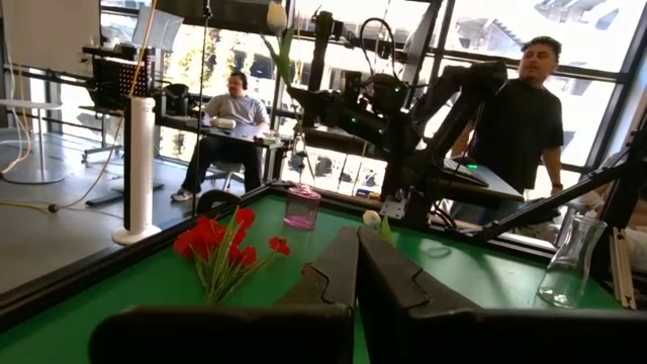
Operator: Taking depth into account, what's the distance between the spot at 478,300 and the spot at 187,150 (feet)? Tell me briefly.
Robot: About 11.4 feet.
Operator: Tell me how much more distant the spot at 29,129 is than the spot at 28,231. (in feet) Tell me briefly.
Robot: by 4.6 feet
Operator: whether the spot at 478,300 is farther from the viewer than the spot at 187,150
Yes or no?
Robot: no
